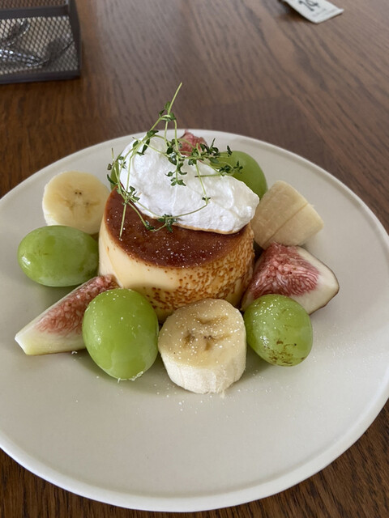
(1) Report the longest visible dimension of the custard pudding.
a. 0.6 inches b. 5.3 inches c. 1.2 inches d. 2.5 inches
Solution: d. 2.5 inches
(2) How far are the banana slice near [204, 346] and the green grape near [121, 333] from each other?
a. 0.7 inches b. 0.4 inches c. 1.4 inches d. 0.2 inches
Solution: c. 1.4 inches
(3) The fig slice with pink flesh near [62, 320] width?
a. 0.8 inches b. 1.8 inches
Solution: a. 0.8 inches
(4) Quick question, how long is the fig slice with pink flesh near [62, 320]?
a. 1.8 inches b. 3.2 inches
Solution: a. 1.8 inches
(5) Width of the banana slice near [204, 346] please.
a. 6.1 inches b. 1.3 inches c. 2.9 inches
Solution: b. 1.3 inches
